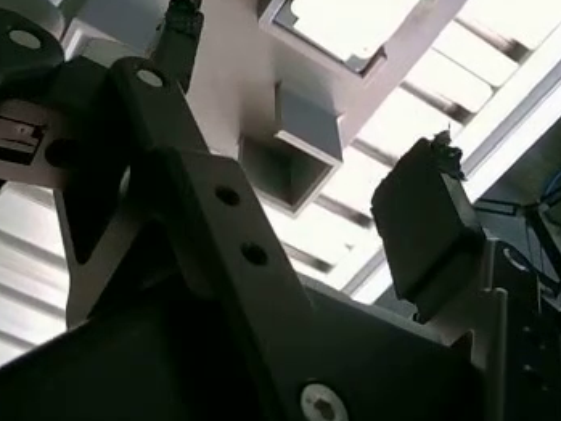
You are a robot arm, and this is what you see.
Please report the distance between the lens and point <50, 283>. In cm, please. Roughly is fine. 39 centimetres
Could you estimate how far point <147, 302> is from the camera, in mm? 77 millimetres
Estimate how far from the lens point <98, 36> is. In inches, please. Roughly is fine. 9 inches
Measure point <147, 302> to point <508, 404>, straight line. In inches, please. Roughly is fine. 2 inches
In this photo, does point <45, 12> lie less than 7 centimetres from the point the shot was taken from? no
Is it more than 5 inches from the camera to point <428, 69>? yes
